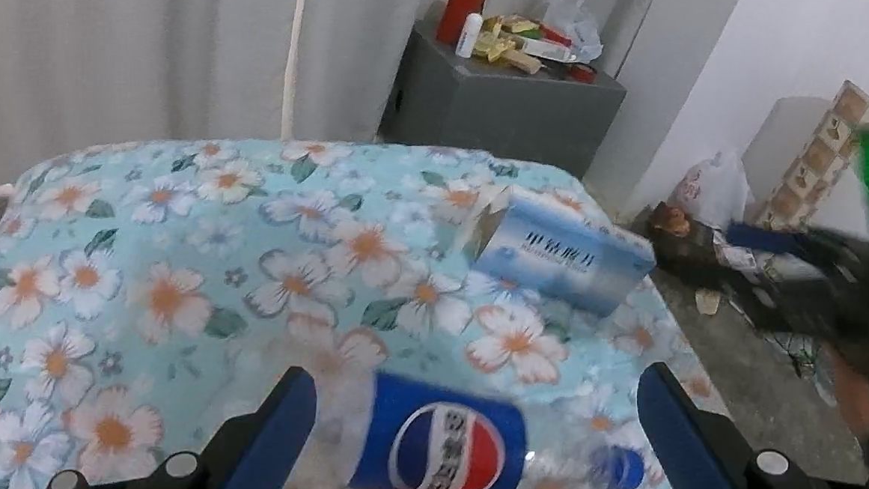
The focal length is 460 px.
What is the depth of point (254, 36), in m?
0.824
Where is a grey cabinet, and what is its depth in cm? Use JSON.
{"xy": [499, 105], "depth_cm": 100.2}
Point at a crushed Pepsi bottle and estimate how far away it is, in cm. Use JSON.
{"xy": [454, 453], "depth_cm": 19.0}
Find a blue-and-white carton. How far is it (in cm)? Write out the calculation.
Location: (563, 262)
Opposite edges: (541, 291), (571, 208)
Apparent size = sqrt((571 - 541)^2 + (291 - 208)^2) = 88 px
True size ≈ 7.1 cm
Depth = focal length * true size / apparent size = 460 * 7.1 / 88 = 37.1 cm
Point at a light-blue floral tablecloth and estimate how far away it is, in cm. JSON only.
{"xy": [125, 254], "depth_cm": 26.6}
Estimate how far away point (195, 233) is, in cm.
30.4
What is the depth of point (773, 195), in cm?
130.8
